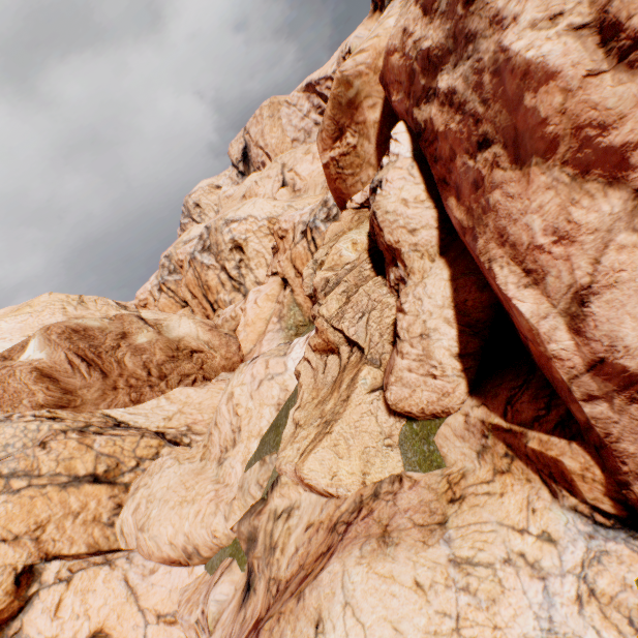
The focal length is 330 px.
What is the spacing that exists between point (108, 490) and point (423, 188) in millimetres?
16895

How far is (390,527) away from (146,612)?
1067cm

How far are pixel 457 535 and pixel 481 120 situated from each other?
514 centimetres

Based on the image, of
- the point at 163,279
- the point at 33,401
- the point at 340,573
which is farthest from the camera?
the point at 163,279

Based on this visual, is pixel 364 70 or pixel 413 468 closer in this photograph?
pixel 413 468

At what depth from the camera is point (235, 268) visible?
44.6 m

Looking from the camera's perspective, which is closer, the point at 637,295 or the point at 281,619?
the point at 637,295

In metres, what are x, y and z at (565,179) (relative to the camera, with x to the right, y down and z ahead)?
(2.32, -1.31, 3.16)

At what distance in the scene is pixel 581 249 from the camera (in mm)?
2990

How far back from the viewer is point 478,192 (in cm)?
429

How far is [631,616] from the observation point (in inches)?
125

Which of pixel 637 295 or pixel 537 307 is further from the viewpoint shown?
pixel 537 307

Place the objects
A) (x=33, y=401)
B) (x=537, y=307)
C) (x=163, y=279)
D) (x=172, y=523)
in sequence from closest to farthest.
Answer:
1. (x=537, y=307)
2. (x=172, y=523)
3. (x=33, y=401)
4. (x=163, y=279)

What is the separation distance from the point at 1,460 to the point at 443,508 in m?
17.2

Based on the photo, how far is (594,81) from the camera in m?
2.84

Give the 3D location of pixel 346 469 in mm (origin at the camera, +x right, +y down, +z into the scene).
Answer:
(553, 3000, 6543)

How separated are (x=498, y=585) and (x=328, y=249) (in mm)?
6814

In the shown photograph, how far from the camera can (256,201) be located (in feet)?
154

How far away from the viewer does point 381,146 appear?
808 cm

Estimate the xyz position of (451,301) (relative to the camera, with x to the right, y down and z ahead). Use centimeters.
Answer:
(208, -27, 522)

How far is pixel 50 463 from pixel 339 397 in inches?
557

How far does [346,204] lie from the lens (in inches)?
368

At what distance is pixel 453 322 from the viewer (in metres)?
5.14
